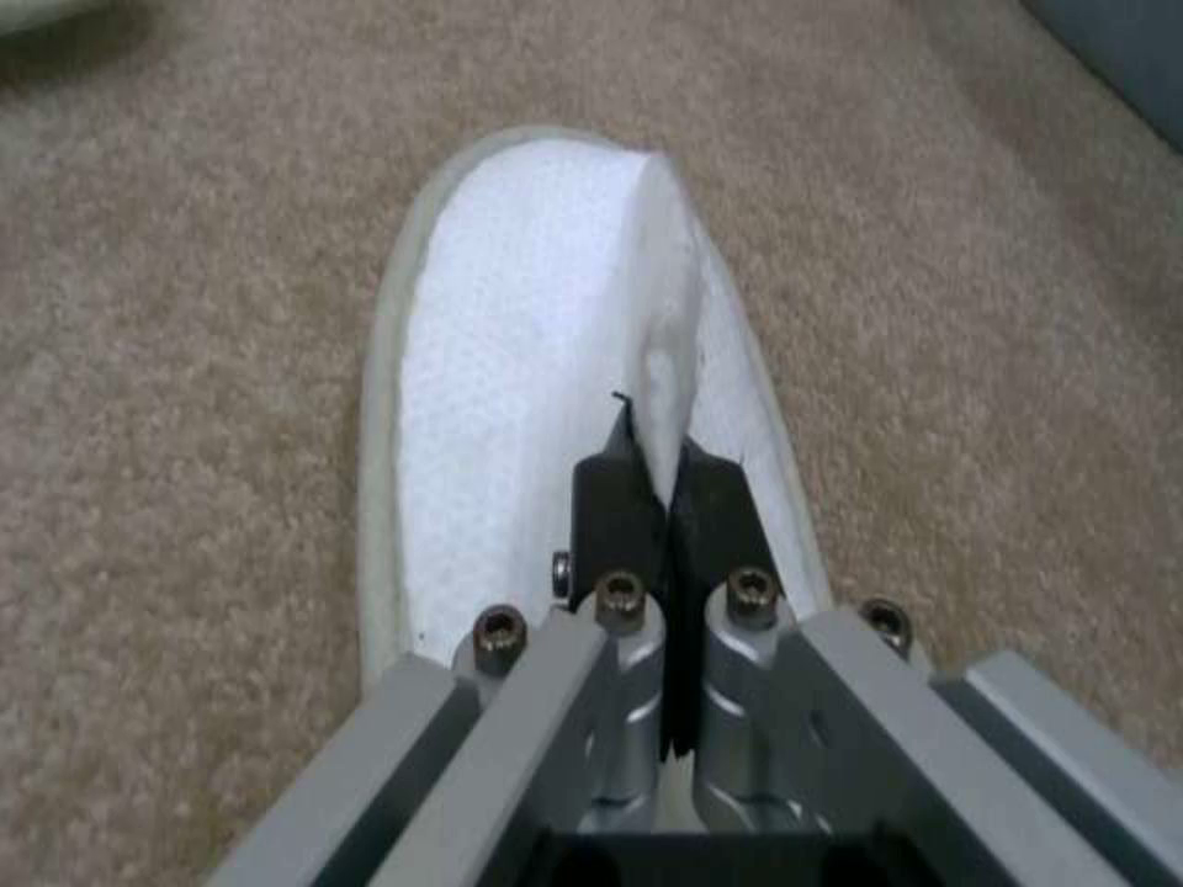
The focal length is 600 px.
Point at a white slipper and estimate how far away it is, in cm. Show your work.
Pixel: (556, 279)
Edge pixels: (362, 420), (760, 357)
Span in the image = √((760 - 362)² + (420 - 357)²) = 403 px
Physical span ≈ 11.5 cm
Depth = focal length · physical span / span in the image = 600 · 11.5 / 403 = 17.1 cm
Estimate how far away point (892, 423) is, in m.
0.19
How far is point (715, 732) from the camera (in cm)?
9.3
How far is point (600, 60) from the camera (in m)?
0.31
